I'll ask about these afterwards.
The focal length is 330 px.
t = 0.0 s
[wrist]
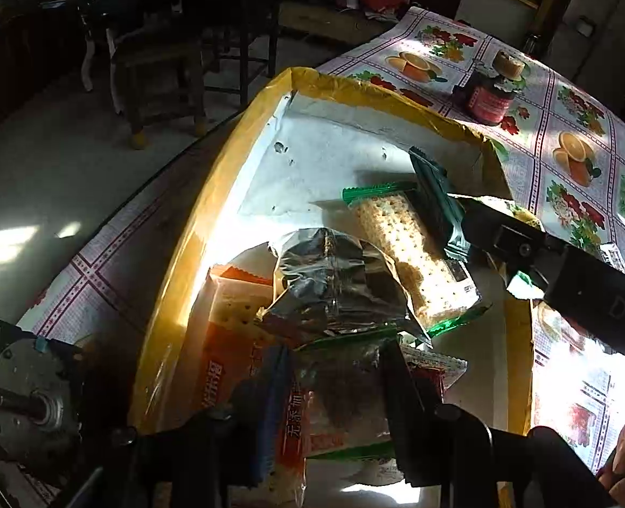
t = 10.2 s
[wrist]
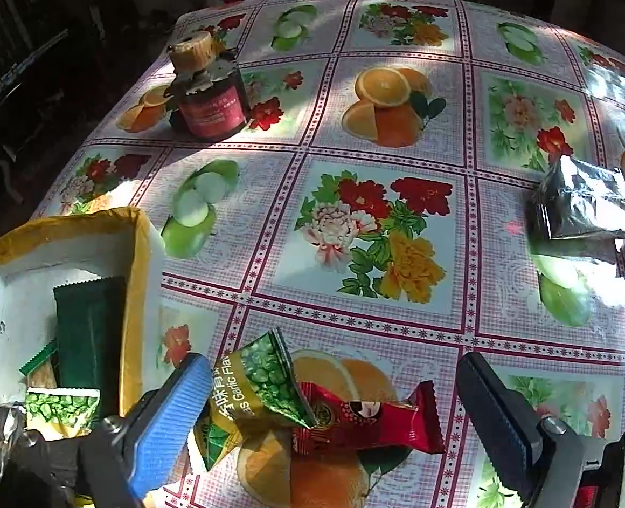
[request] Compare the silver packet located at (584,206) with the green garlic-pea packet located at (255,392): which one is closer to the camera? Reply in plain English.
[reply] Going with the green garlic-pea packet.
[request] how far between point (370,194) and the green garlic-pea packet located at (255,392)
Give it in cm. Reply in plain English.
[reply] Approximately 13.5 cm.
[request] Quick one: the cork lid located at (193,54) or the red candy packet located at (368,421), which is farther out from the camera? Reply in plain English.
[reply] The cork lid is deeper.
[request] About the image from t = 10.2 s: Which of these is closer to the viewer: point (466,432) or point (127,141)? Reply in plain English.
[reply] Point (466,432) is closest.
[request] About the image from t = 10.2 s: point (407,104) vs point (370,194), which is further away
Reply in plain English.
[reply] Point (407,104), by depth.
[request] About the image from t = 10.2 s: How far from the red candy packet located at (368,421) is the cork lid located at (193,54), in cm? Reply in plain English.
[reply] Straight line: 23.9 cm.
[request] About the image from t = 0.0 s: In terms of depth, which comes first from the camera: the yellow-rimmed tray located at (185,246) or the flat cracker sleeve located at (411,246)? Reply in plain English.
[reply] That's the yellow-rimmed tray.
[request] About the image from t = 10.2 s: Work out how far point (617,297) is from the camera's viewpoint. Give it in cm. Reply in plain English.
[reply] The depth is 14.2 cm.
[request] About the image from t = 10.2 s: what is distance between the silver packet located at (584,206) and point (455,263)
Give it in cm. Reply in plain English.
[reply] Around 10.1 cm, point to point.
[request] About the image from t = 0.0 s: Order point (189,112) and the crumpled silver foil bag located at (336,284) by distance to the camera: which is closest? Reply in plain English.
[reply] I'd say the crumpled silver foil bag located at (336,284).
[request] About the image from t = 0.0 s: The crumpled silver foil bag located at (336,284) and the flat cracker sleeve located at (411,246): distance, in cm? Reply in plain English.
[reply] Around 7.3 cm.
